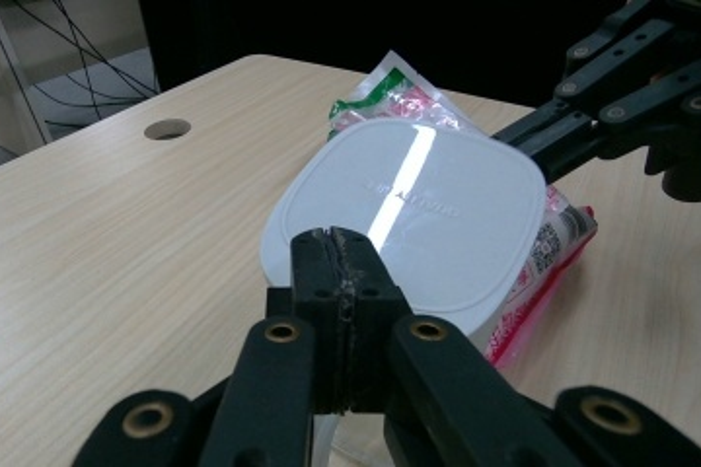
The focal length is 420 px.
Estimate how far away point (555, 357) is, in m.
0.226
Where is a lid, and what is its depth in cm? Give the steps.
Position in the image: (427, 187)
Endpoints: (289, 187), (529, 250)
Apparent size = sqrt((529 - 289)^2 + (250 - 187)^2) = 248 px
Actual size: about 7.7 cm
Distance from the camera = focal length * actual size / apparent size = 420 * 7.7 / 248 = 13.0 cm
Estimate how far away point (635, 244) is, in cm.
29.3
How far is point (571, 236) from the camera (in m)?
0.231
